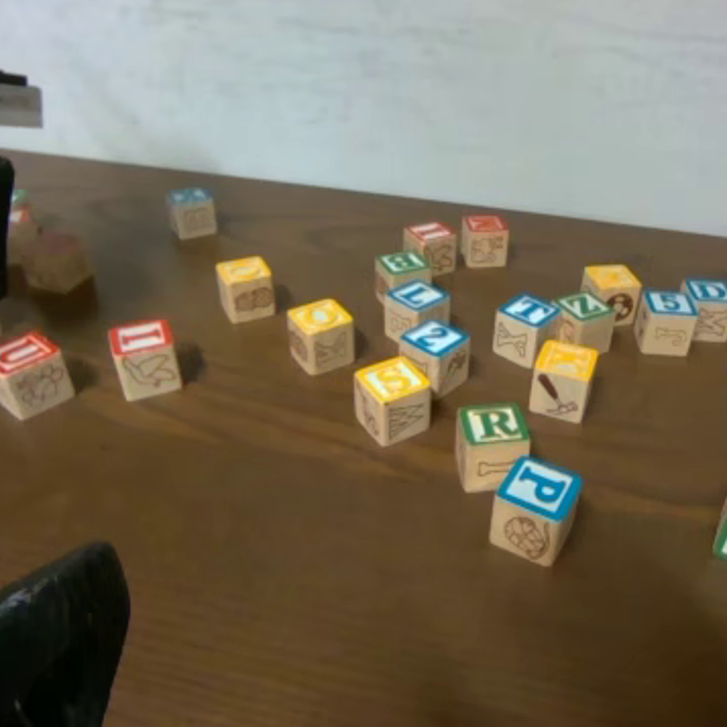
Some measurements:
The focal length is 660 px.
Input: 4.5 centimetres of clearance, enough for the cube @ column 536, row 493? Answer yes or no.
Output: Yes
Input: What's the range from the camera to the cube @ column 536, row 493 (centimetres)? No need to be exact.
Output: I'd say 28 centimetres.
